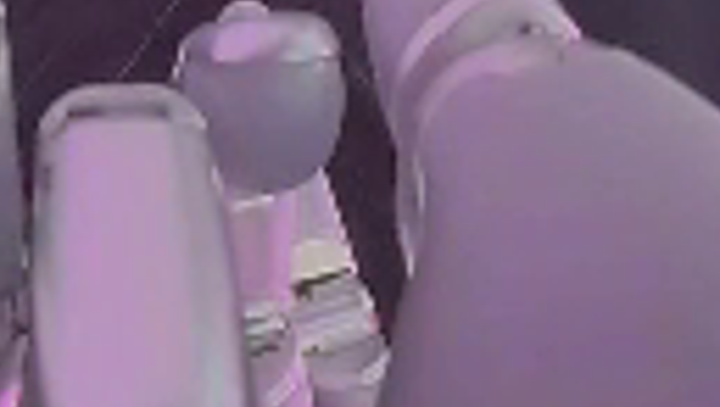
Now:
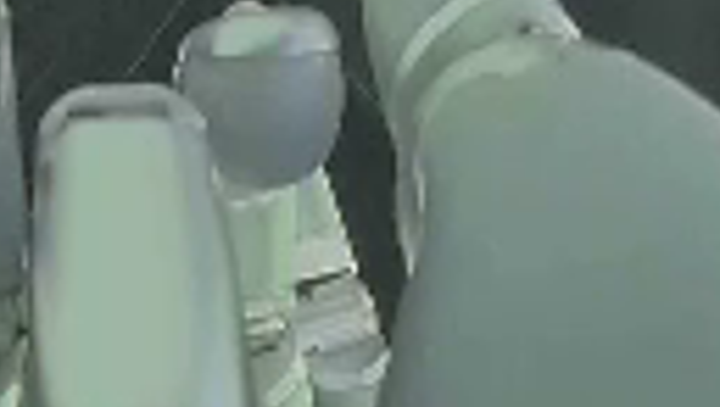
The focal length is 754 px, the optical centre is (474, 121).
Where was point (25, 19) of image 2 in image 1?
[23, 15]
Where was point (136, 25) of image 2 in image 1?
[137, 16]
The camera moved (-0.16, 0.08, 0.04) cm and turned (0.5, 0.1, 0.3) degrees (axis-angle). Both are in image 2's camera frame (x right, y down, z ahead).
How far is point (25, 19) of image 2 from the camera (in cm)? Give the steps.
Same point in image 1: (23, 15)
Lens distortion: too large to triangulate
Estimated depth ~ 79.0 cm
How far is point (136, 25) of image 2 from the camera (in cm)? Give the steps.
Same point in image 1: (137, 16)
Lens distortion: too large to triangulate
Estimated depth ~ 91.6 cm
